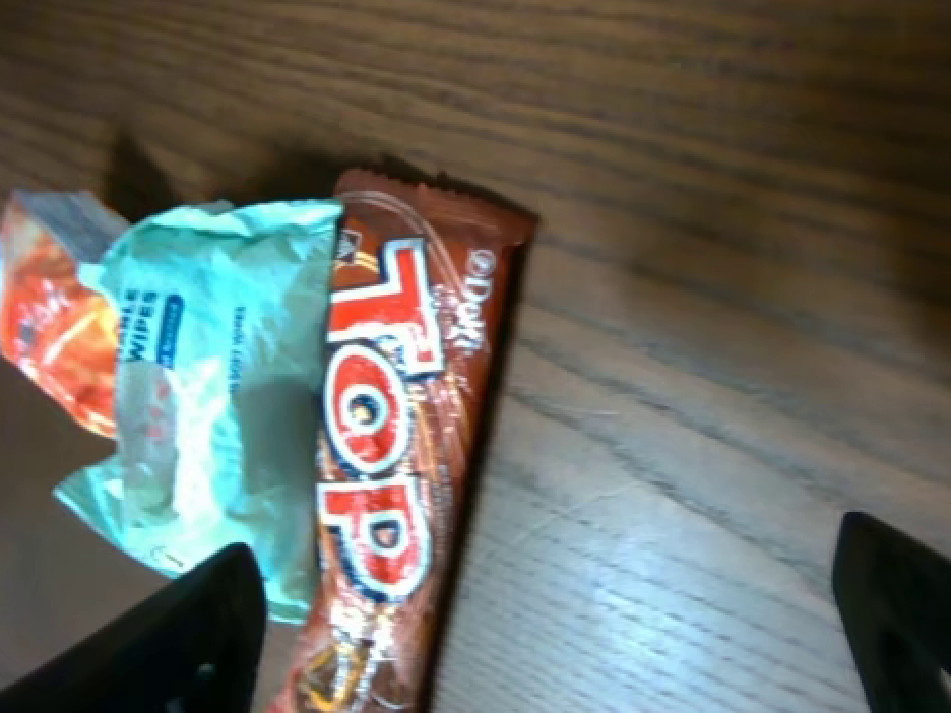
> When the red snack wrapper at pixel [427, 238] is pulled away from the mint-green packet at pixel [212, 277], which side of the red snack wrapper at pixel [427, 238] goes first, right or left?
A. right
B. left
A
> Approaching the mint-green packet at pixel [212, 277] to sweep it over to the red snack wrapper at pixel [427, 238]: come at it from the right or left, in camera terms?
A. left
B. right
A
